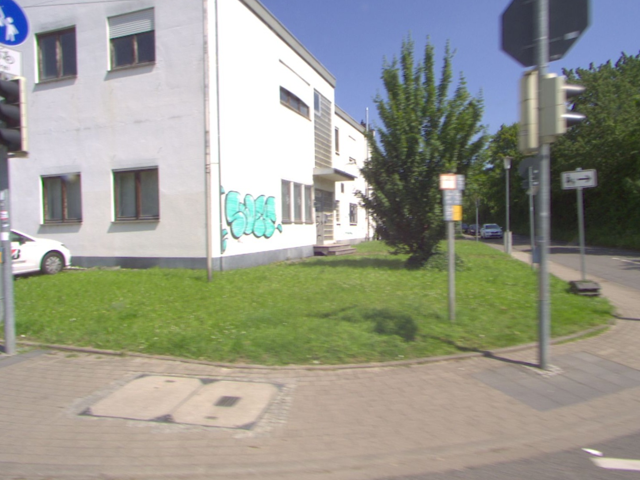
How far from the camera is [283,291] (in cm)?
816

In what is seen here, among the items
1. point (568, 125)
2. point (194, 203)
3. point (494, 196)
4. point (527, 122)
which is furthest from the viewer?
point (494, 196)

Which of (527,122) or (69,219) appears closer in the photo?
(527,122)

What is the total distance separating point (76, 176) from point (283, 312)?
34.1 feet

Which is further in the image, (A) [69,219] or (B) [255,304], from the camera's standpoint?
(A) [69,219]

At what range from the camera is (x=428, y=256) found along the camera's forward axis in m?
11.5

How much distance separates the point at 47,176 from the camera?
14.0 meters

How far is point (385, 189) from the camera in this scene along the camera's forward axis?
1192cm

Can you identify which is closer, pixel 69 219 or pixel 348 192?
pixel 69 219

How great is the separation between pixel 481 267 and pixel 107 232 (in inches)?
440

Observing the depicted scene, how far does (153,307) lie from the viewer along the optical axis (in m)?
6.88

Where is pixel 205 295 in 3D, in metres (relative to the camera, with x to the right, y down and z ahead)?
(-1.98, 0.94, 7.63)

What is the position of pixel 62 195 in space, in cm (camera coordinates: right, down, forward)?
(-830, -137, 1434)

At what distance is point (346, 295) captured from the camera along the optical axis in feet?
25.3

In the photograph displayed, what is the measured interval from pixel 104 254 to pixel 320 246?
841 cm

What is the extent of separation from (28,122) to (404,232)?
8.88 meters

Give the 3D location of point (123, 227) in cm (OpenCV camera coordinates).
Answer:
(-569, -34, 1286)

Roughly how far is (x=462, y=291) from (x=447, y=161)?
375 centimetres

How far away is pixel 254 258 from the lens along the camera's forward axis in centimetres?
1404

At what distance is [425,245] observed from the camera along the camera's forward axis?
11628 millimetres

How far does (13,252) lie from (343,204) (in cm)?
2239

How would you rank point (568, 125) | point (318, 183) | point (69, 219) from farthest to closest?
1. point (318, 183)
2. point (69, 219)
3. point (568, 125)

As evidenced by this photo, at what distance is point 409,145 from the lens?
1160 cm
